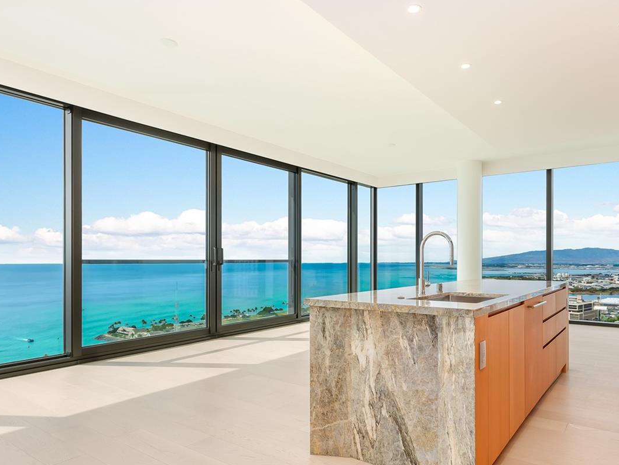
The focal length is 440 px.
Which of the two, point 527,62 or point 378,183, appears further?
point 378,183

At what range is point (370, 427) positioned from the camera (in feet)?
6.95

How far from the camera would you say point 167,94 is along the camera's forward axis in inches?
182

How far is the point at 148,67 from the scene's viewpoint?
13.2 ft

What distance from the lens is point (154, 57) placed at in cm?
380

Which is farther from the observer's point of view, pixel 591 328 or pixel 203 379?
pixel 591 328

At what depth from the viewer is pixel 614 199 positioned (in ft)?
19.3

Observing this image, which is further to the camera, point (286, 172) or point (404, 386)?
point (286, 172)

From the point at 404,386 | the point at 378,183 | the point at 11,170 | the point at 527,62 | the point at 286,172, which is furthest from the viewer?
the point at 378,183

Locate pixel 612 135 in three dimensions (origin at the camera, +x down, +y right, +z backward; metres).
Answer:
(-1.24, 3.86, -5.19)

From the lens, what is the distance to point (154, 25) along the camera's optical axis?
3.26 meters

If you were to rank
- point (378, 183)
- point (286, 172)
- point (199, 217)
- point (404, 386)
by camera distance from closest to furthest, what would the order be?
point (404, 386)
point (199, 217)
point (286, 172)
point (378, 183)

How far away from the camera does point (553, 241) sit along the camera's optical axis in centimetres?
642

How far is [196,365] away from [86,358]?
114 centimetres

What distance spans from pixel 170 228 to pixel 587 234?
5.84 meters

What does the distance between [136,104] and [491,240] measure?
18.0 ft

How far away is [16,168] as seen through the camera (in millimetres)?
4451

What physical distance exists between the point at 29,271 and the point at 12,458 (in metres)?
2.46

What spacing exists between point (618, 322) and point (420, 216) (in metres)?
3.66

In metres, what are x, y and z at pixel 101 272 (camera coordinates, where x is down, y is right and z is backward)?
(0.43, -2.15, -4.86)

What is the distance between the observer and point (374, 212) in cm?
870

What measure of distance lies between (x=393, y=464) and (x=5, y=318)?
3925 millimetres

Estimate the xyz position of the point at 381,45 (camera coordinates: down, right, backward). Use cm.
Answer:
(-131, 52, -309)
